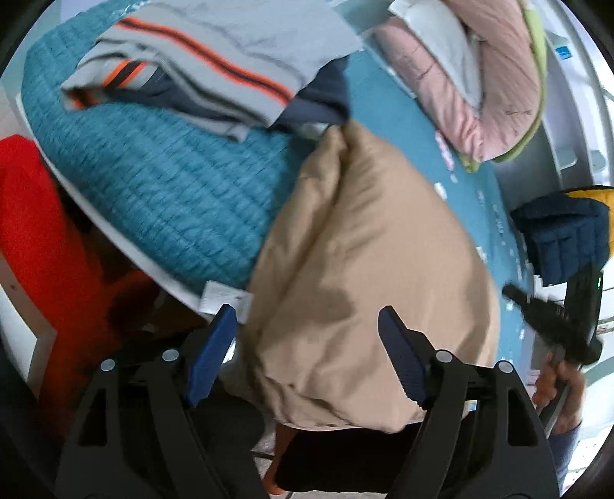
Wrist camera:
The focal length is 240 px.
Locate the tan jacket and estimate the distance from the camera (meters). column 365, row 250, 0.16 m
